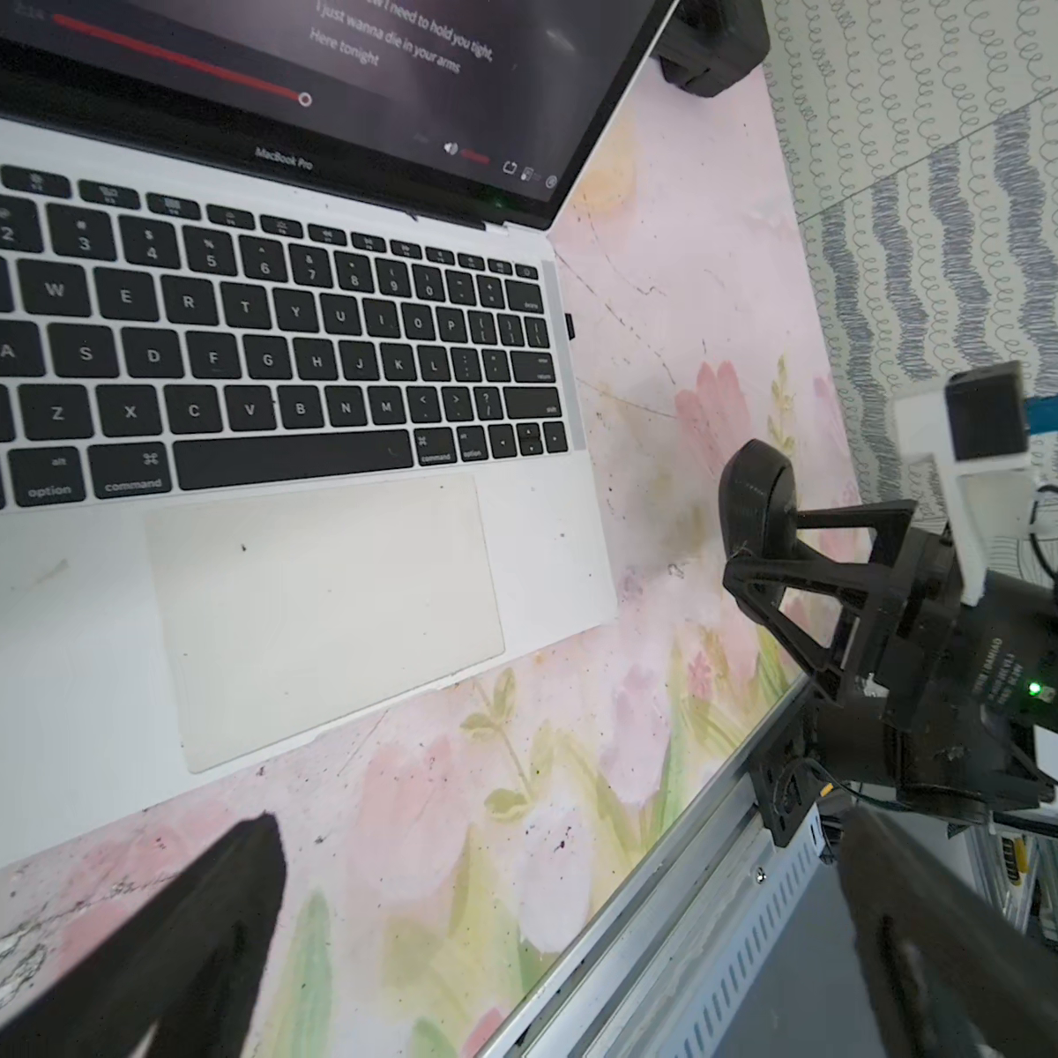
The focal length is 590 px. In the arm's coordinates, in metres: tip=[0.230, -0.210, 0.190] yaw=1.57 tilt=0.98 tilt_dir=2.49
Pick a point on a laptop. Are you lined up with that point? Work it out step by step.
Laptop: at (163, 479)
Going straight down, the gripper lands at: (253, 757)
Gap right in the picture ≈ -0.042 m
Gap up in the picture ≈ 0.088 m
Picture right, in the arm's axes = (cos(yaw), sin(yaw)) = (cos(1.57), sin(1.57)) = (0.001, 1.000)
Picture up, in the arm's axes = (-sin(yaw), cos(yaw)) = (-1.000, 0.001)
Move = gap right × picture right + gap up × picture up = -0.042 × (0.001, 1.000) + 0.088 × (-1.000, 0.001) = (-0.088, -0.042) m
Goal = tip + move = (0.230, -0.210) + (-0.088, -0.042) = (0.142, -0.252) m
Length of the move = √((-0.088)² + (-0.042)²) = 0.098 m
Lined up (within 0.02 m)? 0.098 ≥ 0.02, so no
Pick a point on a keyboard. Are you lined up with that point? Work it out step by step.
Keyboard: at (122, 339)
Going straight down, the gripper lands at: (253, 757)
Gap right in the picture ≈ -0.059 m
Gap up in the picture ≈ 0.129 m
Picture right, in the arm's axes = (cos(yaw), sin(yaw)) = (cos(1.57), sin(1.57)) = (0.001, 1.000)
Picture up, in the arm's axes = (-sin(yaw), cos(yaw)) = (-1.000, 0.001)
Move = gap right × picture right + gap up × picture up = -0.059 × (0.001, 1.000) + 0.129 × (-1.000, 0.001) = (-0.129, -0.059) m
Goal = tip + move = (0.230, -0.210) + (-0.129, -0.059) = (0.101, -0.269) m
Length of the move = √((-0.129)² + (-0.059)²) = 0.142 m
Lined up (within 0.02 m)? 0.142 ≥ 0.02, so no
